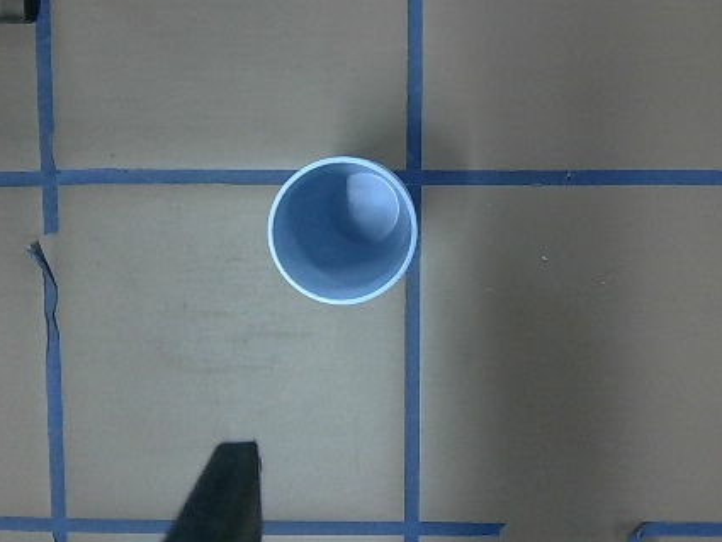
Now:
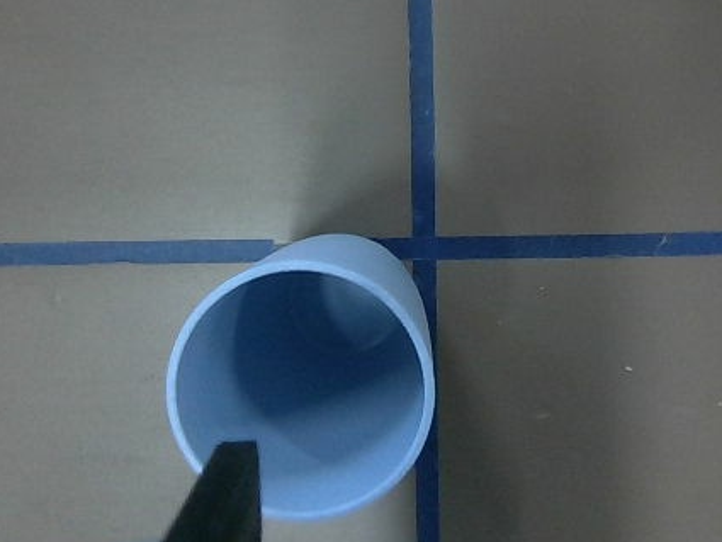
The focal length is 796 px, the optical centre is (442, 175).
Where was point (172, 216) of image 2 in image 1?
[251, 153]
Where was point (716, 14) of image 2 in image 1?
[602, 30]
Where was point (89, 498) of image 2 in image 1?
[187, 342]
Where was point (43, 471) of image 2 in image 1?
[158, 323]
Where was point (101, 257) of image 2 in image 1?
[203, 179]
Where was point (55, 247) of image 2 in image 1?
[174, 171]
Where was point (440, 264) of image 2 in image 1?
[424, 187]
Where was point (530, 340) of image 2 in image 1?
[482, 239]
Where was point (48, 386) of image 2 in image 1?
[164, 265]
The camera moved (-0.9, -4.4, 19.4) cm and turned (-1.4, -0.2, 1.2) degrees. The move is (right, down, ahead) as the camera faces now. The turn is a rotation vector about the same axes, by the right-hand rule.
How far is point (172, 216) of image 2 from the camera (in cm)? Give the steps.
In image 1: (251, 153)
Lens distortion: small
With the camera's turn undone = (251, 153) rotated by (1.4, 0.2, -1.2) degrees = (253, 138)
Shift in x = 253 - 172 = 81 px
Pixels from centre = 253 - 442 = -189 px
Depth = (focal length * move right - pixels from centre * move ahead) / shift = (796 * (-0.9) - (-189) * 19.4) / 81 = (-716.4 - (-3666.6)) / 81 = 2950.2 / 81 = 36.4 cm
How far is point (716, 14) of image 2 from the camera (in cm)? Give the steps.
In image 1: (602, 30)
Lens distortion: small
With the camera's turn undone = (602, 30) rotated by (1.4, 0.2, -1.2) degrees = (602, 6)
Shift in x = 602 - 716 = -114 px
Pixels from centre = 602 - 442 = 160 px
Depth = (focal length * move right - pixels from centre * move ahead) / shift = (796 * (-0.9) - 160 * 19.4) / (-114) = (-716.4 - 3104) / (-114) = -3820.4 / (-114) = 33.5 cm
